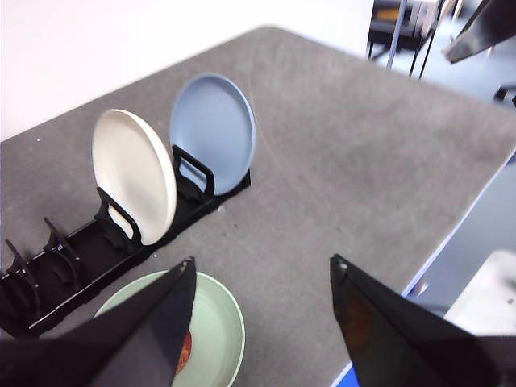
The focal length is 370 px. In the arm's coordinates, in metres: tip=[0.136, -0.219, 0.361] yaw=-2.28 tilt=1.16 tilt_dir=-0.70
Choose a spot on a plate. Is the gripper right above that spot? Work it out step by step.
Plate: pixel (218, 322)
Going straight down, the gripper lands: below the picture
Error right in the picture ≈ -0.067 m
Error up in the picture ≈ 0.155 m
Picture right, in the arm's axes = (cos(yaw), sin(yaw)) = (cos(-2.28), sin(-2.28)) = (-0.651, -0.759)
Picture up, in the arm's axes = (-sin(yaw), cos(yaw)) = (0.759, -0.651)
Move = error right × picture right + error up × picture up = -0.067 × (-0.651, -0.759) + 0.155 × (0.759, -0.651) = (0.161, -0.050) m
New position = tip + move = (0.136, -0.219) + (0.161, -0.050) = (0.297, -0.269) m
Distance to move = √(0.161² + (-0.050)²) = 0.169 m
Lined up (within 0.02 m)? 0.169 ≥ 0.02, so no
